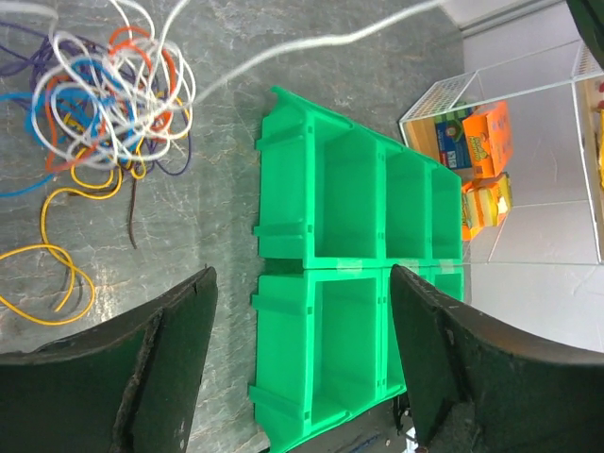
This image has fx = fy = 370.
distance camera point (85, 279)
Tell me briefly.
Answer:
The photo places point (85, 279) at a depth of 26.4 cm.
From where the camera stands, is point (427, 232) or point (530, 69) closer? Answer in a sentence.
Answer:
Of point (427, 232) and point (530, 69), the shallower in depth is point (427, 232).
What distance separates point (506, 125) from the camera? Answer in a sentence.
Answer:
The distance from the camera to point (506, 125) comes out to 67.1 cm.
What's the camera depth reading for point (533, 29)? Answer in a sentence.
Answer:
The estimated depth of point (533, 29) from the camera is 79.7 cm.
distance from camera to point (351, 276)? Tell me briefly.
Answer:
Point (351, 276) is at a depth of 36.6 cm.
